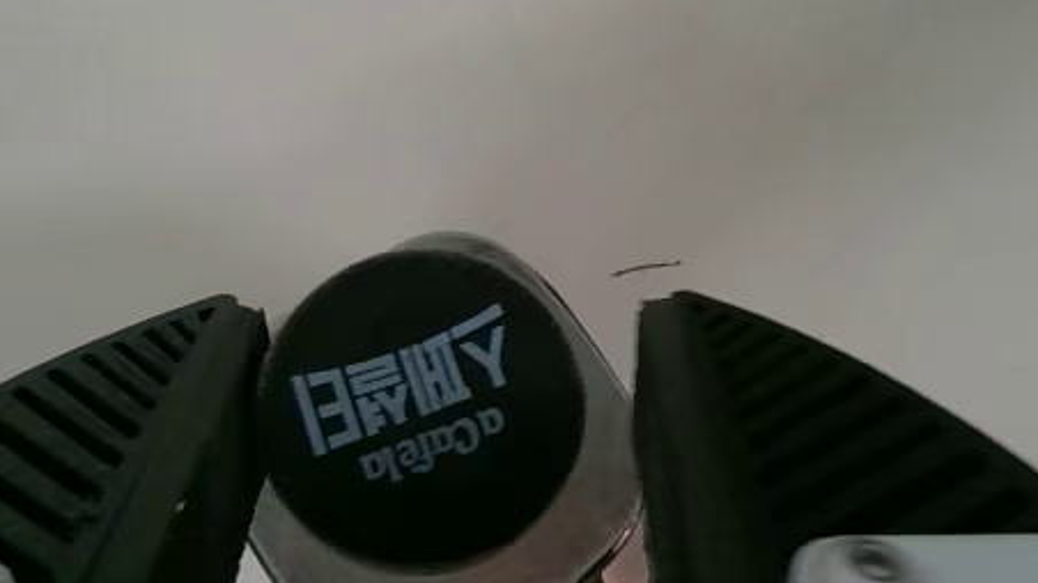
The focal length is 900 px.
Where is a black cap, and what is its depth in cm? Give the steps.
Position in the image: (425, 400)
Edges: (265, 409), (584, 409)
Apparent span = 584 - 265 = 319 px
Physical span: about 3.8 cm
Distance = focal length * physical span / apparent span = 900 * 3.8 / 319 = 10.7 cm
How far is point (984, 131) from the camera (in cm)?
30.9
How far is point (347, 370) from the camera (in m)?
0.11
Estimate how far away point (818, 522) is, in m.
0.08
